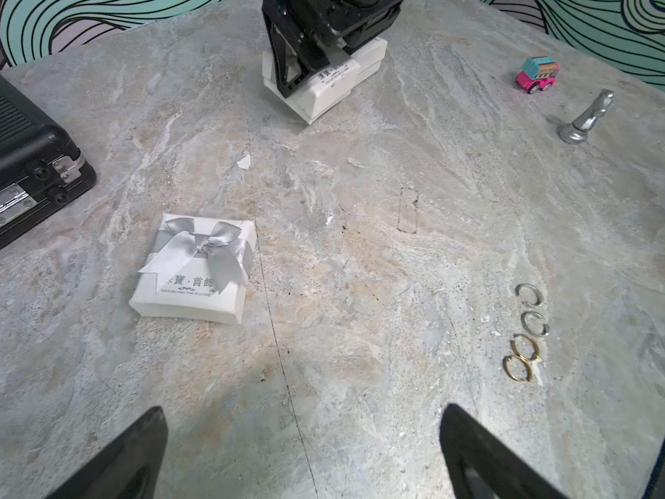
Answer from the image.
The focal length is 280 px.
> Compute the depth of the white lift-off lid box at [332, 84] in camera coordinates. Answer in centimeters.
29.1
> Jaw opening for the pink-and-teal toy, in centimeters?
5.0
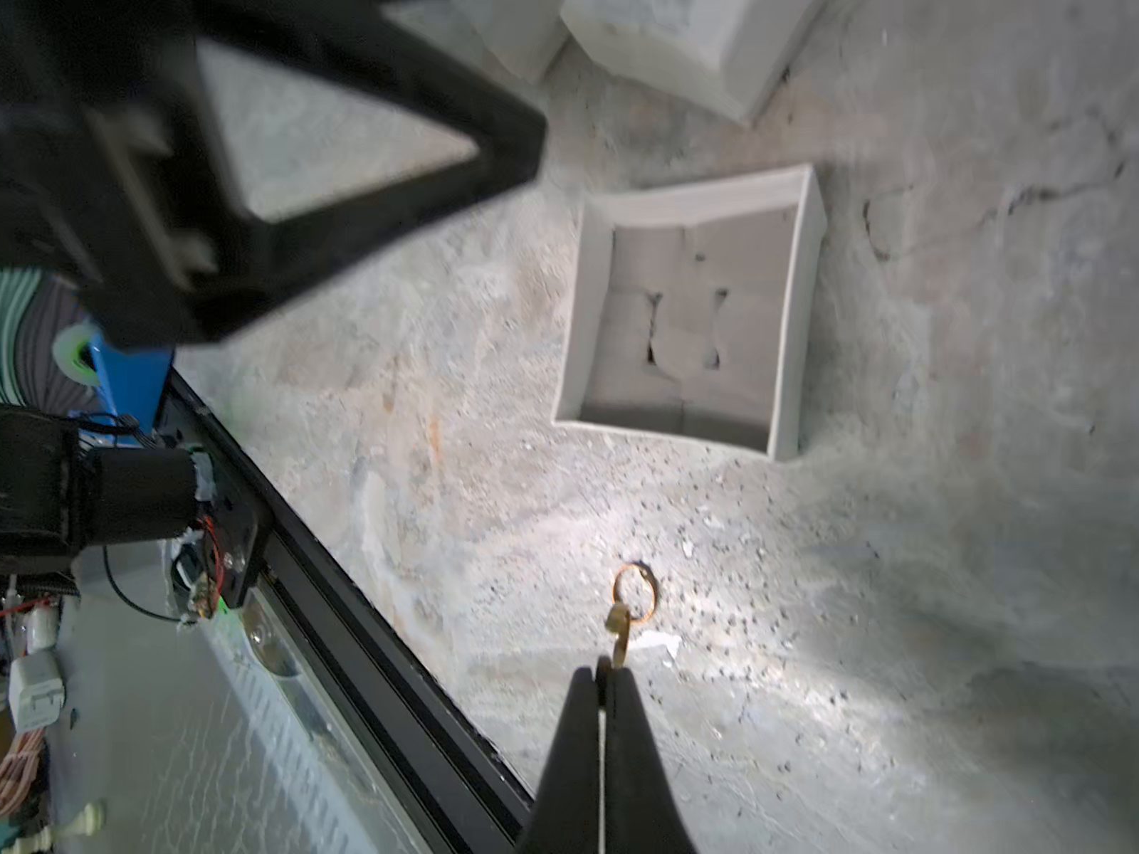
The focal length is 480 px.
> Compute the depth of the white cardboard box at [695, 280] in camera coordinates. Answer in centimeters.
17.4
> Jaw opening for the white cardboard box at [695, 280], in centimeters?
8.6
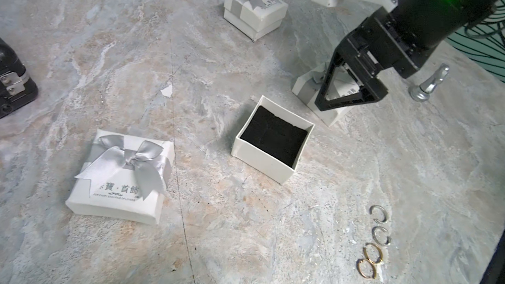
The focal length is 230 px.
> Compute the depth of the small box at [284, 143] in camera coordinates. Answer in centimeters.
27.7
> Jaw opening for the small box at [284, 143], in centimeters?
7.4
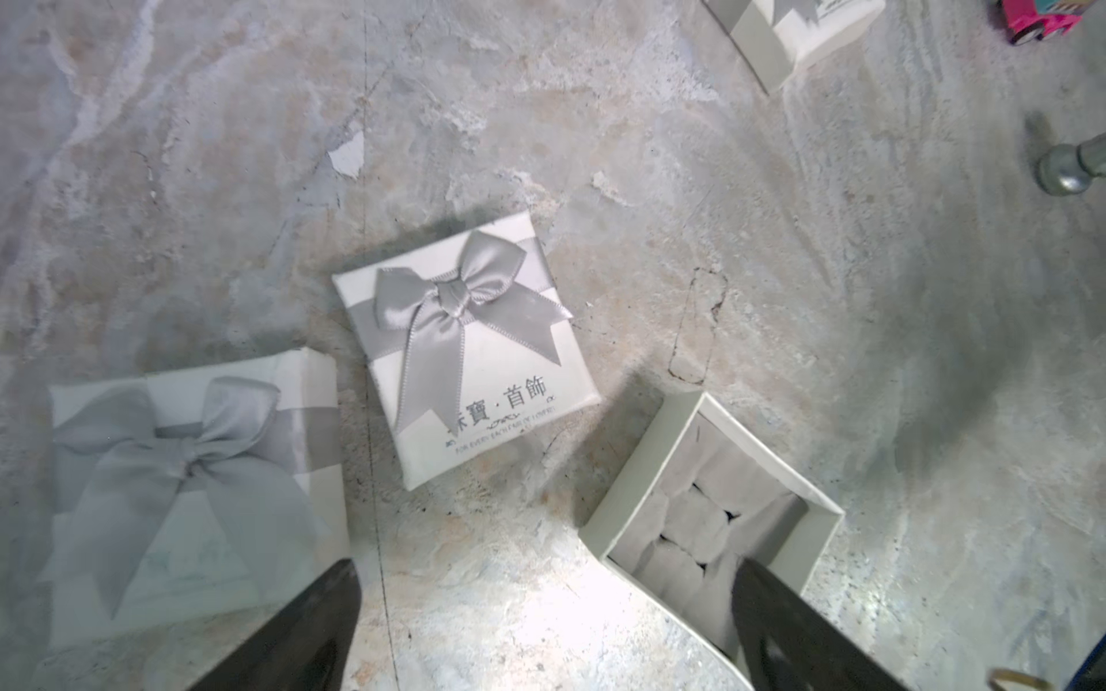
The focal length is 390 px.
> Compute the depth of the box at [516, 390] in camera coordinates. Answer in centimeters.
13.6
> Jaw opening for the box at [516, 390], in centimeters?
6.8
